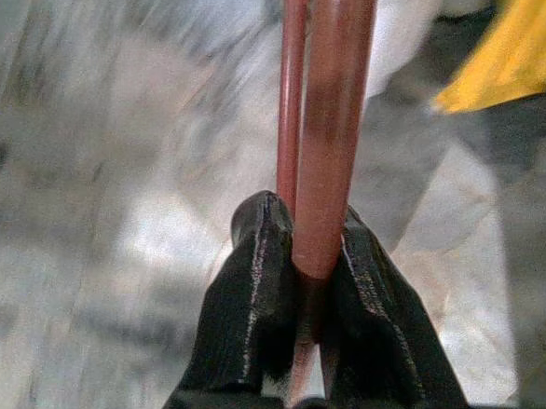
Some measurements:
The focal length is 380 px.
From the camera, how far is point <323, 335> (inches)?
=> 2.9 inches
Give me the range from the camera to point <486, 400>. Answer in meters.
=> 0.675 meters
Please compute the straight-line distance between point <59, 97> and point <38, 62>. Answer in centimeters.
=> 15.3 centimeters
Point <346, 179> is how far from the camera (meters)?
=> 0.062 meters
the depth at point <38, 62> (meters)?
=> 1.018 meters
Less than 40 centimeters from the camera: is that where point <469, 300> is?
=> No
